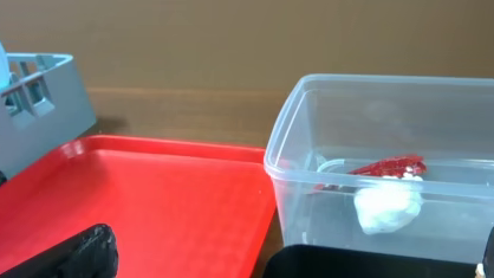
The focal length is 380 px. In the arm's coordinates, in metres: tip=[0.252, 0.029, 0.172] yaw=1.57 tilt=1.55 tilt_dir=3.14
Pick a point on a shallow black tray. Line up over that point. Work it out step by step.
Shallow black tray: at (323, 277)
Going straight down, the gripper lands: below the picture
Error right in the picture ≈ 0.012 m
Error up in the picture ≈ 0.133 m
Picture right, in the arm's axes = (cos(yaw), sin(yaw)) = (cos(1.57), sin(1.57)) = (0.001, 1.000)
Picture up, in the arm's axes = (-sin(yaw), cos(yaw)) = (-1.000, 0.001)
Move = error right × picture right + error up × picture up = 0.012 × (0.001, 1.000) + 0.133 × (-1.000, 0.001) = (-0.133, 0.012) m
New position = tip + move = (0.252, 0.029) + (-0.133, 0.012) = (0.119, 0.041) m
Distance to move = √((-0.133)² + 0.012²) = 0.134 m
Lined up before the move (within 0.02 m)? 0.134 ≥ 0.02, so no
